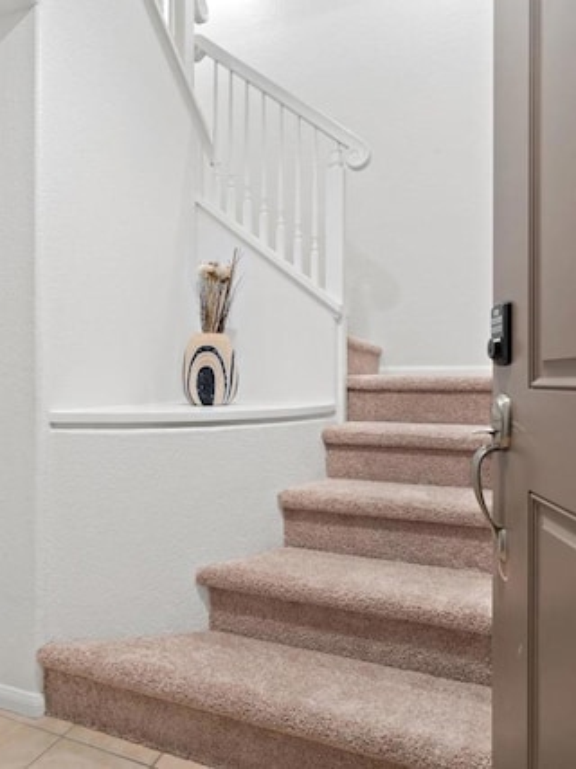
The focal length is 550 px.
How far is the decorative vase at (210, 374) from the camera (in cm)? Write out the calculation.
Edge pixels: (210, 332), (210, 405)
Physical span ≈ 27.8 cm
Apparent span = 405 - 332 = 73 px
Distance = focal length × physical span / apparent span = 550 × 27.8 / 73 = 209.5 cm
